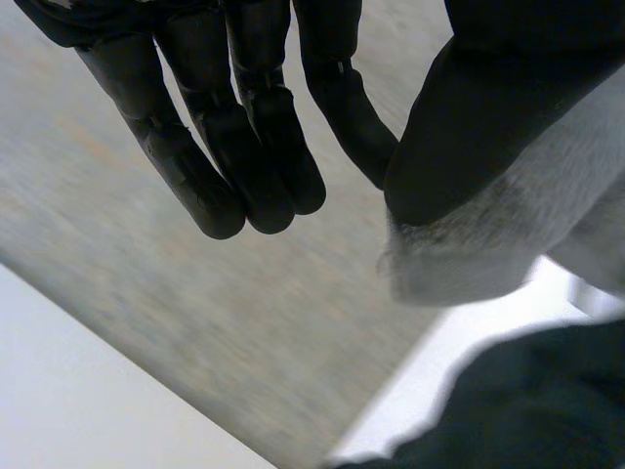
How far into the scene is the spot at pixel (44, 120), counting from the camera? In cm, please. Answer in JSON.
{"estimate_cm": 56.7}
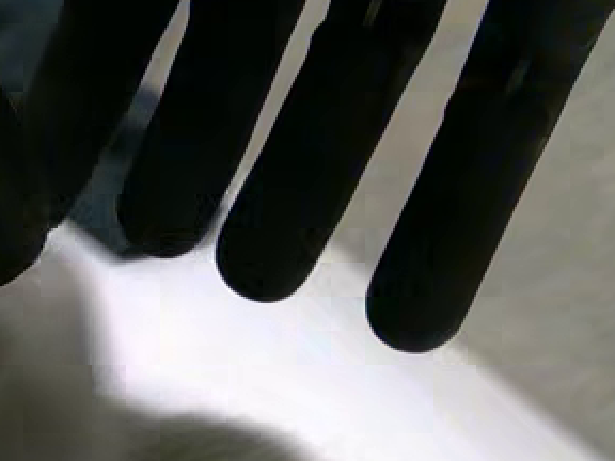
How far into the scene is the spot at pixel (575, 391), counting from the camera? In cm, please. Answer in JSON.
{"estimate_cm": 52.9}
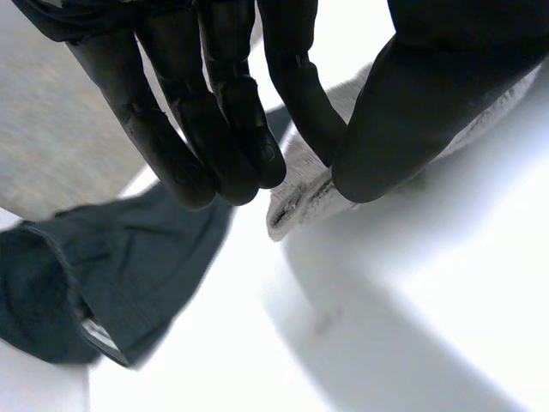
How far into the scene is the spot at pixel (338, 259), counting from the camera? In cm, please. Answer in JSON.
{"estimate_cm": 28.6}
